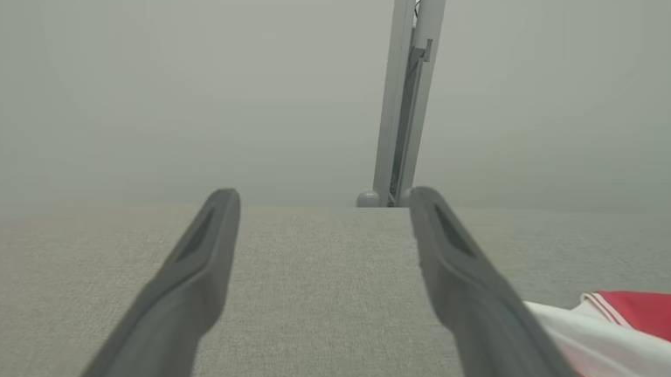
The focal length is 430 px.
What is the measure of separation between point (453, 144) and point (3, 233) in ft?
2.063

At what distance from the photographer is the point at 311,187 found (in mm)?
756

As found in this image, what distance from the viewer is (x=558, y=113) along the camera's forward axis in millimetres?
715

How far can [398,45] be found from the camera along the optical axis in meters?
0.641

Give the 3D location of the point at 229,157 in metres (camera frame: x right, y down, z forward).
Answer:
(-0.177, -0.050, 0.718)

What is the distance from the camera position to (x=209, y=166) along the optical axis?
2.378ft

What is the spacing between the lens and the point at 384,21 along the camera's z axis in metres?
0.619

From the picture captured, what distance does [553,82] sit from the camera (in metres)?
0.687

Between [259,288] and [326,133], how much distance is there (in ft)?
1.337

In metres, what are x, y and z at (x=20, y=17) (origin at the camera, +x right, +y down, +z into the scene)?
(-0.454, -0.244, 0.583)

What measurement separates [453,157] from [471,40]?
0.669ft

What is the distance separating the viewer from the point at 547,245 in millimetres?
417

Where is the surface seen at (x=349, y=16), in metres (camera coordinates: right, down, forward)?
(0.021, -0.251, 0.612)

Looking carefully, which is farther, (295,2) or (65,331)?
(295,2)

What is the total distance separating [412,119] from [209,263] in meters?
0.663

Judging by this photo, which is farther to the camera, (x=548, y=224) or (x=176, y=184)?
(x=176, y=184)

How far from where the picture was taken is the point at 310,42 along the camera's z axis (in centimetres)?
62.9

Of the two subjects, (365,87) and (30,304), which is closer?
(30,304)

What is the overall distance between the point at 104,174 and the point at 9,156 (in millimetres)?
155

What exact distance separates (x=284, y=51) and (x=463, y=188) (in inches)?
15.84

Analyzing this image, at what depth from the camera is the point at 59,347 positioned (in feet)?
0.909

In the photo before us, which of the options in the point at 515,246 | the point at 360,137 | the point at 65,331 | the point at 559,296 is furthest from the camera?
the point at 360,137

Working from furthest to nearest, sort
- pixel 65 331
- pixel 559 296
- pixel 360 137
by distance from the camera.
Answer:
pixel 360 137 > pixel 559 296 > pixel 65 331
